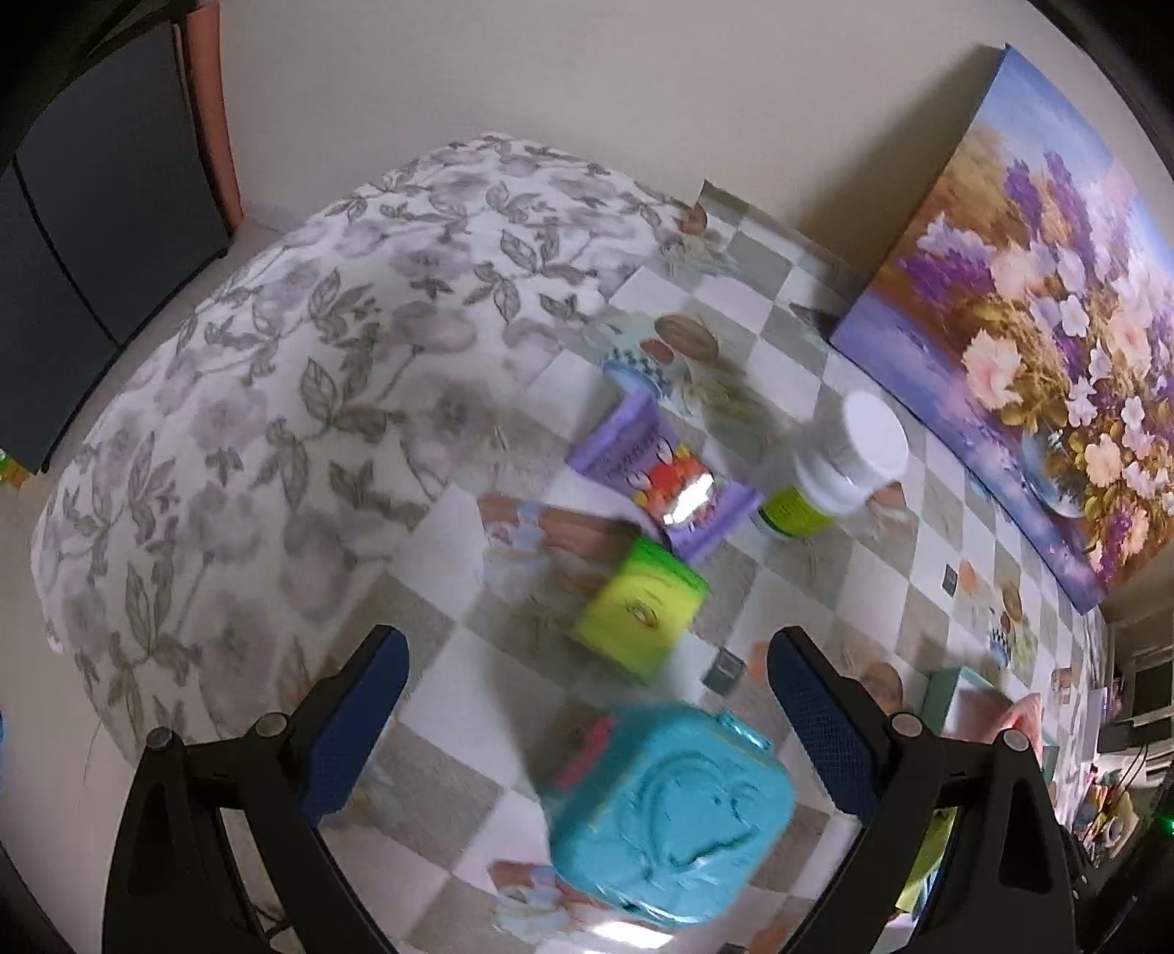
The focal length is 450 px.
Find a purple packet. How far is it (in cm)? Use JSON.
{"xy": [633, 452], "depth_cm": 24.6}
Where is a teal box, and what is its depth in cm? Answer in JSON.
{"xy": [670, 806], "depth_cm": 12.7}
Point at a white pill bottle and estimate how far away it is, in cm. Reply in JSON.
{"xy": [829, 465], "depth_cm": 20.2}
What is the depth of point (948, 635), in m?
0.274
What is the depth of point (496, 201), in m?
0.358
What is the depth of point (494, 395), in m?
0.276
